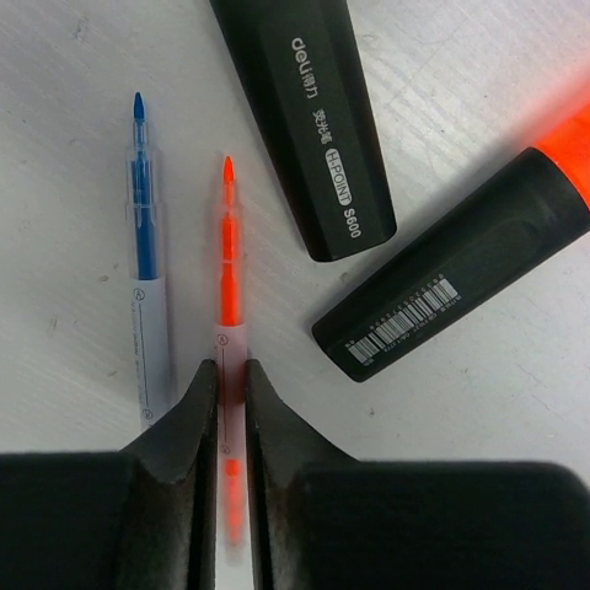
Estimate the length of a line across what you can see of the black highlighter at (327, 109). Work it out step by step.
Real size ≈ 2.5 cm
Edge pixels: (262, 135), (368, 94)
Size in the image = √((368 − 262)² + (135 − 94)²) = 114 px
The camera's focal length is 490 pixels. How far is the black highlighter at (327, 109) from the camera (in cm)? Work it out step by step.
Depth = focal length × real size / size in the image = 490 × 2.5 / 114 = 10.7 cm
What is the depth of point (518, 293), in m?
0.142
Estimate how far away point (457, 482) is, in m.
0.033
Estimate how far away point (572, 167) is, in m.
0.112
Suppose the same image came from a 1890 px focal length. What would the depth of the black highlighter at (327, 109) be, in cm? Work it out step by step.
Depth = focal length × real size / size in the image = 1890 × 2.5 / 114 = 41.4 cm
